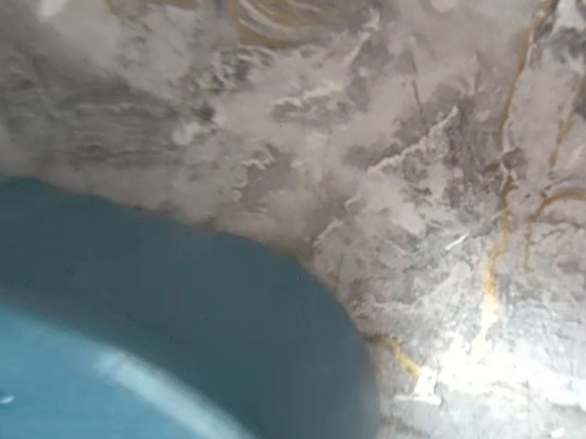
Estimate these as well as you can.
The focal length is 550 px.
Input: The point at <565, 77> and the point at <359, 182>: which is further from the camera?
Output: point at <359, 182>
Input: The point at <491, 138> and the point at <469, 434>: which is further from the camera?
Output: point at <469, 434>
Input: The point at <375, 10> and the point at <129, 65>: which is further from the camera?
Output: point at <129, 65>
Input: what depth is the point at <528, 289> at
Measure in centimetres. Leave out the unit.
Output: 11.7
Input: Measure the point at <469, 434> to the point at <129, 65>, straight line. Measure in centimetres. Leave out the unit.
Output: 11.6
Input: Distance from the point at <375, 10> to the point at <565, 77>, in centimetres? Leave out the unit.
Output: 4.0
